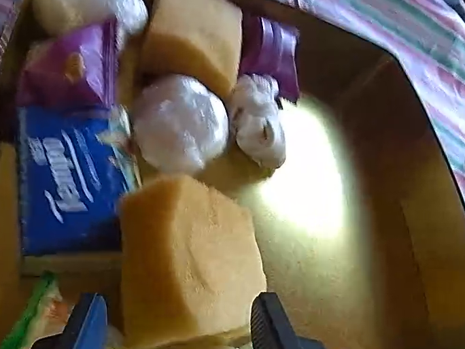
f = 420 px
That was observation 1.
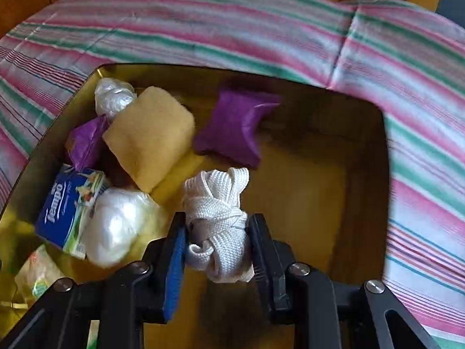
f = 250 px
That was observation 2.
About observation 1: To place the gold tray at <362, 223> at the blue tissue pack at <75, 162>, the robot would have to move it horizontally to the left in the image.
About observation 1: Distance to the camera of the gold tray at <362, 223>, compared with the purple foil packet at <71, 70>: farther.
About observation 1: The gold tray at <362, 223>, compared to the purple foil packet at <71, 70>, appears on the right side in the image.
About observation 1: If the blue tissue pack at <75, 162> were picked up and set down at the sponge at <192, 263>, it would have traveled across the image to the right.
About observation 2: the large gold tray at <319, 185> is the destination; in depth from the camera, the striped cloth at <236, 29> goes closer
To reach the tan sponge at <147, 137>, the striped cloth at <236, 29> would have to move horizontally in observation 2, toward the left.
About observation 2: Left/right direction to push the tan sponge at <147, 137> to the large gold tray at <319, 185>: right.
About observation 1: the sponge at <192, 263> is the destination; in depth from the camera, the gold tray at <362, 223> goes closer
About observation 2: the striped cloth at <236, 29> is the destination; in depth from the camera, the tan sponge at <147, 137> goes farther
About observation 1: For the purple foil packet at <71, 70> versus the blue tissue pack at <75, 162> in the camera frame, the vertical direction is up.
